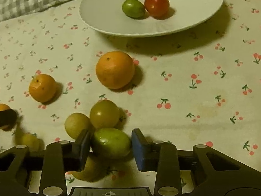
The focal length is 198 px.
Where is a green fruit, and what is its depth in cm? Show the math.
Pixel: (133, 8)
Edge pixels: (121, 6), (145, 12)
Span in pixels = sqrt((145 - 121)**2 + (12 - 6)**2) = 25 px
Physical span ~ 3.5 cm
Distance = focal length * physical span / span in pixels = 198 * 3.5 / 25 = 27.7 cm
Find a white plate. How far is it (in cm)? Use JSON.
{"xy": [100, 19], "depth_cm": 25.7}
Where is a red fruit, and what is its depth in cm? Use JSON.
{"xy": [156, 5], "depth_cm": 24.6}
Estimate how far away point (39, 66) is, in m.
0.29
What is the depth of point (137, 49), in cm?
23.9
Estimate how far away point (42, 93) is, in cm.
22.6
